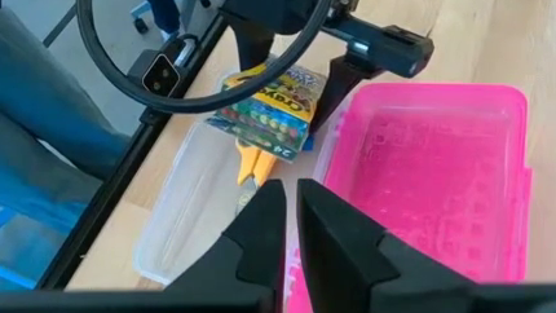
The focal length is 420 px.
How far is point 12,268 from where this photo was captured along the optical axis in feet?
4.632

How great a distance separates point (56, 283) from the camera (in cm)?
38.5

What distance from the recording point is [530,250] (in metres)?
0.308

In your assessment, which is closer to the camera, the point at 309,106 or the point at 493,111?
the point at 309,106

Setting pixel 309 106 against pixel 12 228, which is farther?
pixel 12 228

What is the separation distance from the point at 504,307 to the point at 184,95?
0.460 m

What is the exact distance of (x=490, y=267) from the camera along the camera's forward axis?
0.308 m

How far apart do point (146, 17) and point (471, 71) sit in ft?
5.702

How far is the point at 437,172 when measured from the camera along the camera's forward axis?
0.351 meters

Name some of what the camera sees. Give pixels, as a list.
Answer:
- yellow-handled scissors (254, 161)

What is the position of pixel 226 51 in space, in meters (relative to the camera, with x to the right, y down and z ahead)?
(-0.061, -0.126, 0.488)

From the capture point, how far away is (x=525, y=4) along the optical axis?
0.412 meters

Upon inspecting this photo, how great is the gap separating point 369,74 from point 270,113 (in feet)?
0.247

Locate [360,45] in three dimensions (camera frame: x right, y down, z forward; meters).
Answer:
(0.056, -0.076, 0.284)

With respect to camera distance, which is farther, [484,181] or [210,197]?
[210,197]

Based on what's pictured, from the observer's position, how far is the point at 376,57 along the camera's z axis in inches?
11.09

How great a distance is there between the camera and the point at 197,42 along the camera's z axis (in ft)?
1.642

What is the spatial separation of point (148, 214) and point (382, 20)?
316 mm
